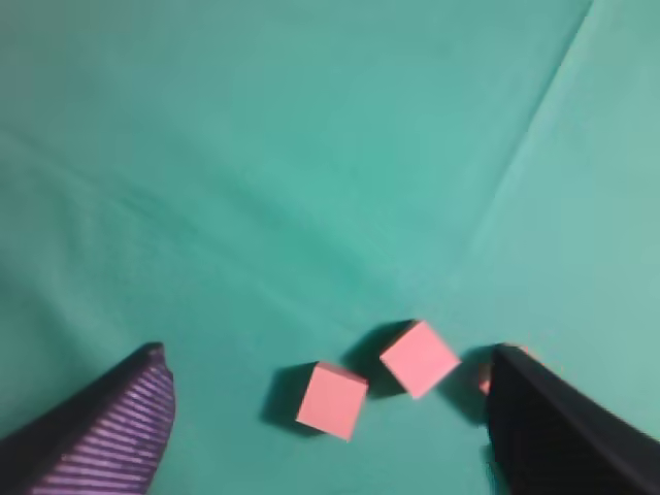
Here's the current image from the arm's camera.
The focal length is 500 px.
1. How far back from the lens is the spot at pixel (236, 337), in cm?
32.4 cm
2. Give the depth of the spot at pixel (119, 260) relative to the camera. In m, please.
0.351 m
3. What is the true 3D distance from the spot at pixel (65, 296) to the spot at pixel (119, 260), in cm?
4.4 cm
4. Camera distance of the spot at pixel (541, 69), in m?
0.357 m
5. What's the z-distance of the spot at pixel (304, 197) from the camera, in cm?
34.1 cm
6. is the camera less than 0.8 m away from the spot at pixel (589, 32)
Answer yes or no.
Yes
